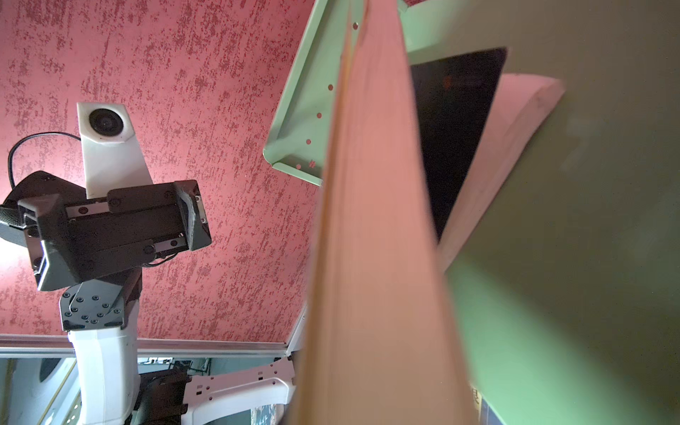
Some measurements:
Operator: Give me the range from the camera to the spot at (567,372). Report lengths in inches. Leave out the unit.
Robot: 3.5
Operator: Give me the range from the camera to the spot at (594,254). Report lengths in inches. Leave out the unit.
Robot: 3.6
Operator: Give me the range from the camera to the spot at (243,326). Report lengths in inches. Leave out the unit.
Robot: 31.2
Operator: Give me the range from the camera to the spot at (231,323). Report lengths in inches. Leave out the unit.
Robot: 30.4
Operator: Give me the range from the camera to the spot at (451,182). Report lengths in inches. Leave out the unit.
Robot: 4.7
Operator: Give me the range from the camera to the spot at (205,296). Report lengths in inches. Leave out the unit.
Robot: 27.7
